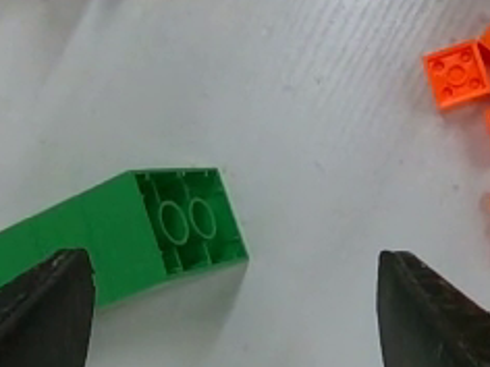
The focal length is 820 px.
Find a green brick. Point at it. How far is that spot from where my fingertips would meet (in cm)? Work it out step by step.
Where the fingertips would meet: at (227, 267), depth ~ 14.9 cm
Green brick: at (154, 229), depth ~ 22.1 cm
Ahead = object depth - fingertip depth = 22.1 - 14.9 = 7.2 cm
Right of the fingertips ~ -2.3 cm
Down from the fingertips ~ -0.3 cm
Straight-line distance = sqrt(ahead**2 + right**2 + down**2) = sqrt(7.2**2 + (-2.3)**2 + (-0.3)**2) = 7.6 cm
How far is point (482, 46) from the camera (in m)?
0.226
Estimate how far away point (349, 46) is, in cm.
25.0
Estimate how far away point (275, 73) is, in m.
0.256
